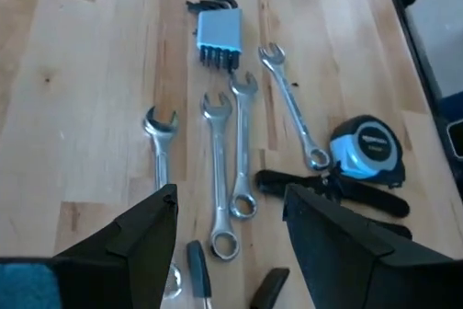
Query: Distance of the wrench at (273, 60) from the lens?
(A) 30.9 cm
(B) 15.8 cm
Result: A
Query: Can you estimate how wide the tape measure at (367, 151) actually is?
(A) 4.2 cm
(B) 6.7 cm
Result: B
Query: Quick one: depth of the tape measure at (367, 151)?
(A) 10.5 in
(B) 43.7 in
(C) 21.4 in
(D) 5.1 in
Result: A
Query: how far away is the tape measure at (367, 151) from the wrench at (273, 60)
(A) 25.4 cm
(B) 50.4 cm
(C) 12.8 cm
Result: C
